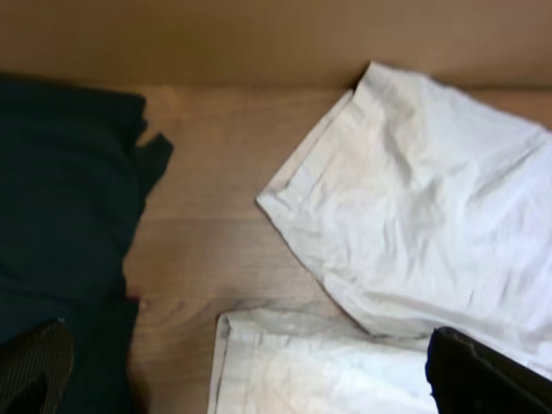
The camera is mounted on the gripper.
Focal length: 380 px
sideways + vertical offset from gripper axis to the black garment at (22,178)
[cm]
24.0 centimetres left, then 7.1 centimetres down
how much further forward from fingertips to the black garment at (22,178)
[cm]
around 29.0 centimetres
